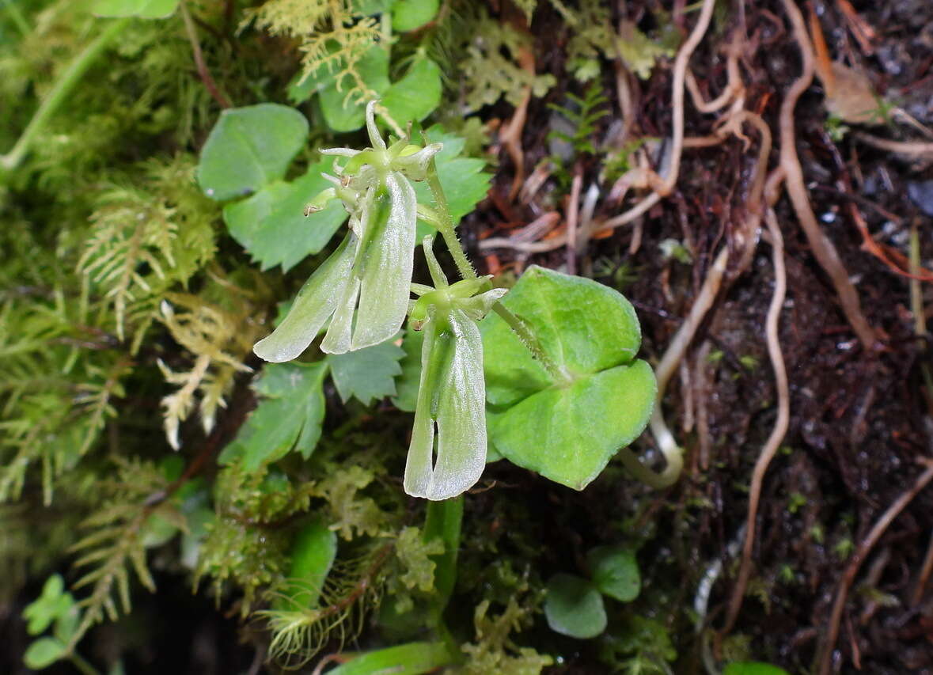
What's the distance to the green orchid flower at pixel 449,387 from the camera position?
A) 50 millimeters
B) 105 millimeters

A) 50 millimeters

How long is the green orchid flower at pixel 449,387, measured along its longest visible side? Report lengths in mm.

15 millimeters

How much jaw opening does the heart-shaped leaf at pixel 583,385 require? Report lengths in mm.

15 millimeters

